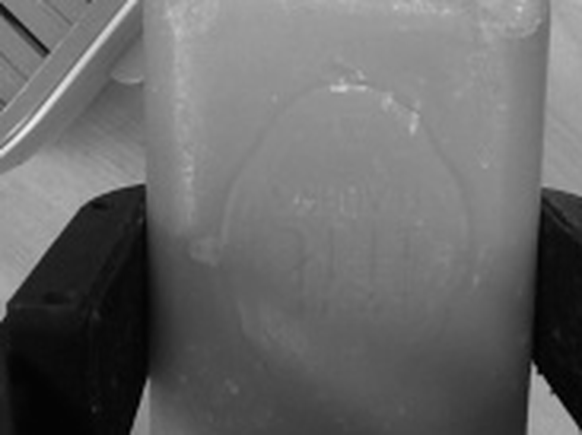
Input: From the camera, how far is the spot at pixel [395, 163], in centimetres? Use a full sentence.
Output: The spot at pixel [395, 163] has a depth from the camera of 8.2 cm.
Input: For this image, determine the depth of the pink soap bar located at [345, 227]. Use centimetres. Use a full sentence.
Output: Looking through the camera, the pink soap bar located at [345, 227] is about 8.4 cm away.
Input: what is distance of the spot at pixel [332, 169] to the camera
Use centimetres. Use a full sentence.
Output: From the viewpoint of this photo, the spot at pixel [332, 169] is 8.2 cm away.
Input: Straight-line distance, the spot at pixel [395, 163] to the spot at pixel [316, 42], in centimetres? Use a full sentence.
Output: The actual distance between the spot at pixel [395, 163] and the spot at pixel [316, 42] is close to 1.7 cm.
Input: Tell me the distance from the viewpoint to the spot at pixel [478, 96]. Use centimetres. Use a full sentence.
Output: The camera is separated from the spot at pixel [478, 96] by 8.1 cm.
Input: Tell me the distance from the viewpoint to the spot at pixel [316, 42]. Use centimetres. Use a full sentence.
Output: The image puts the spot at pixel [316, 42] at a depth of 8.0 cm.
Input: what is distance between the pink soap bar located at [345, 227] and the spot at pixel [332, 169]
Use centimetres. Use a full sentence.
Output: The distance of the pink soap bar located at [345, 227] from the spot at pixel [332, 169] is about 0.7 cm.
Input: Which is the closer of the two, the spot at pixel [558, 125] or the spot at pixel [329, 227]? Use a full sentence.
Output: Of the spot at pixel [558, 125] and the spot at pixel [329, 227], nearest the camera position is the spot at pixel [329, 227].
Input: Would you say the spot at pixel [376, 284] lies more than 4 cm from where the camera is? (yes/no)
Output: Yes.
